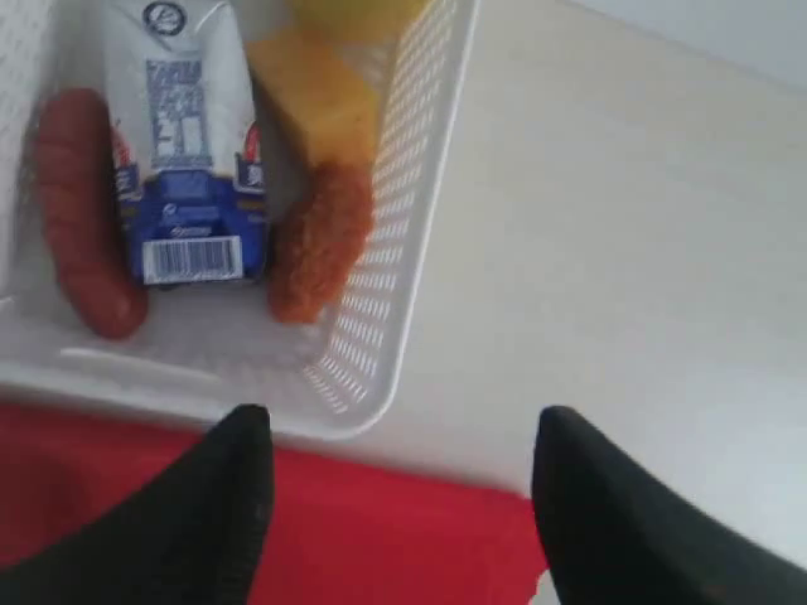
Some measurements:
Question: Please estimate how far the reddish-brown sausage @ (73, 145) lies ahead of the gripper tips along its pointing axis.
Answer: 125 mm

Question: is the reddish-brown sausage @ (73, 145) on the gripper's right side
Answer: No

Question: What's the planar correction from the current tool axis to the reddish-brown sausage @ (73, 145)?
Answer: Left by 116 mm, up by 40 mm

